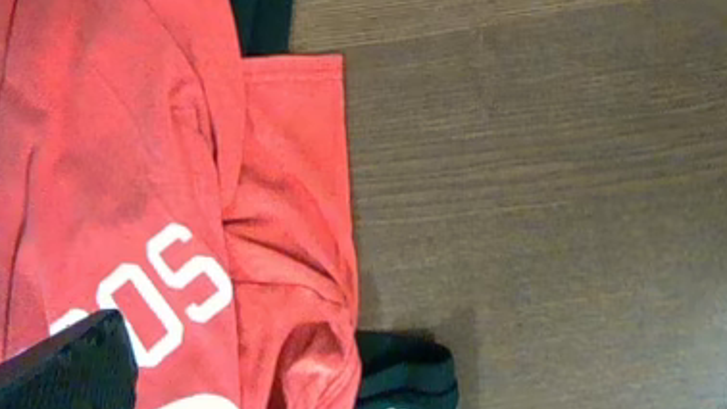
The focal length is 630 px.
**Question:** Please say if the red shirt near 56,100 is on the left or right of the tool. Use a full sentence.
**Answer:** To bring the tool in line with the red shirt near 56,100, nudge it left.

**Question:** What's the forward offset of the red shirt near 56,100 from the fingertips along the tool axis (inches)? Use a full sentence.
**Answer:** Depth-wise, along the approach, the red shirt near 56,100 lies in front of the fingers by 9.4in.

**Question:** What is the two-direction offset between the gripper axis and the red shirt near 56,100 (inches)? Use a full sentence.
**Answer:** In the tool frame, pointing the fingers straight at the red shirt near 56,100 calls for a shift of 8.3in left and 2.7in down.

